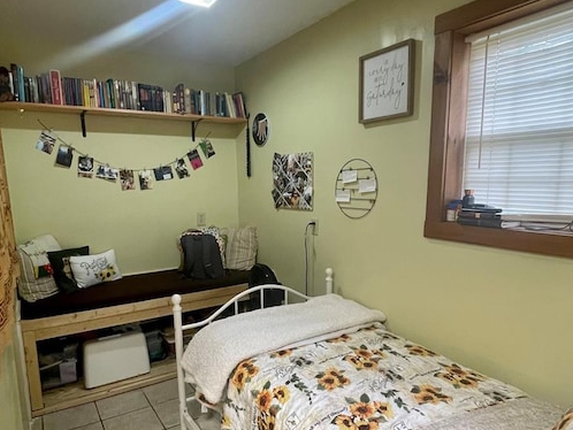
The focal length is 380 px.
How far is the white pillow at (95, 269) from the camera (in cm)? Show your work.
Endpoints: (72, 275), (117, 263)
Actual span ≈ 33.8 cm
Span in the image = sqrt((117 - 72)^2 + (275 - 263)^2) = 47 px
Depth = focal length * actual span / span in the image = 380 * 33.8 / 47 = 273.3 cm
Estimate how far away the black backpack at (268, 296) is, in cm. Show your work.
Endpoints: (257, 262), (257, 308)
Actual span ≈ 36.5 cm
Span in the image = 308 - 262 = 46 px
Depth = focal length * actual span / span in the image = 380 * 36.5 / 46 = 301.5 cm
